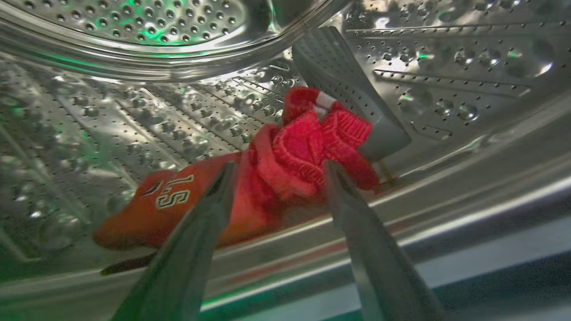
which one is more distant the spot at pixel x=332, y=36 or the spot at pixel x=511, y=204
the spot at pixel x=332, y=36

which one is more distant the spot at pixel x=389, y=203 or the spot at pixel x=465, y=242
the spot at pixel x=389, y=203

which one is more distant the spot at pixel x=250, y=35 or the spot at pixel x=290, y=244
the spot at pixel x=250, y=35

How much distance lies between the spot at pixel x=290, y=244 and the spot at pixel x=332, y=36, point to point? Round it.
about 27 centimetres

i need the depth for the spot at pixel x=279, y=290
Round it.
about 11 centimetres

Next, the distance between the spot at pixel x=389, y=203 and the spot at pixel x=250, y=35. Round it.
about 30 centimetres

How much distance lies between the spot at pixel x=279, y=290 and the spot at pixel x=511, y=204, point to point? Round it.
about 11 centimetres

